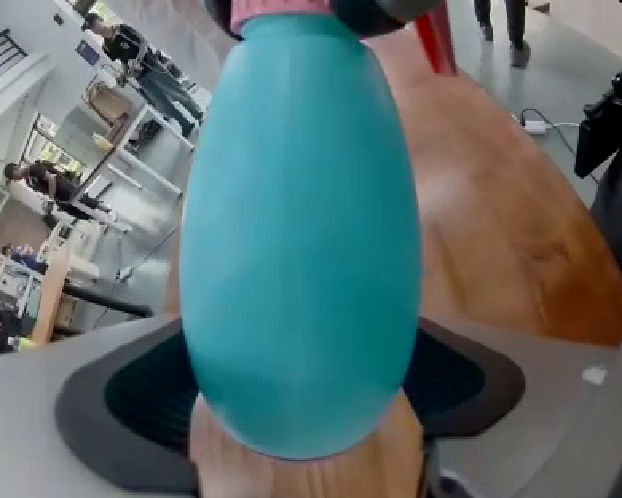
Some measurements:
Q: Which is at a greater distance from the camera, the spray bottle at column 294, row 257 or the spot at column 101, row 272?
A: The spot at column 101, row 272 is the farther one.
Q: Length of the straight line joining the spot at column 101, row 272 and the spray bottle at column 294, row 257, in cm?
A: The distance is about 343.4 centimeters.
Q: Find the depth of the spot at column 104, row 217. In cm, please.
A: Close to 216.5 centimeters.
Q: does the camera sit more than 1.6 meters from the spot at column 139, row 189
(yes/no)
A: Yes.
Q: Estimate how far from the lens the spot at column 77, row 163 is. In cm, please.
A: Roughly 348.4 centimeters from the viewpoint.
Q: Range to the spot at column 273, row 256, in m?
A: 0.047 meters or so.
